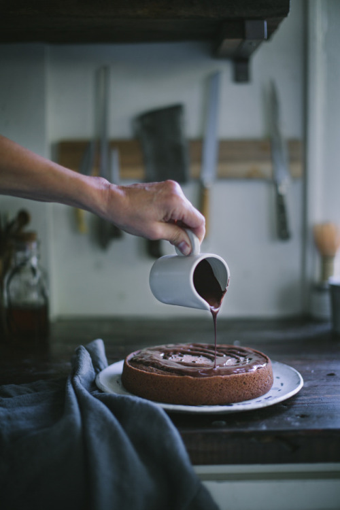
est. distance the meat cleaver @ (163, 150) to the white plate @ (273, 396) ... 0.68 metres
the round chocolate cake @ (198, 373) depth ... 0.90 metres
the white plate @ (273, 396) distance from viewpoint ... 0.91 metres
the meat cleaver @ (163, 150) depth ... 1.44 metres
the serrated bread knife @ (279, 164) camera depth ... 1.45 metres
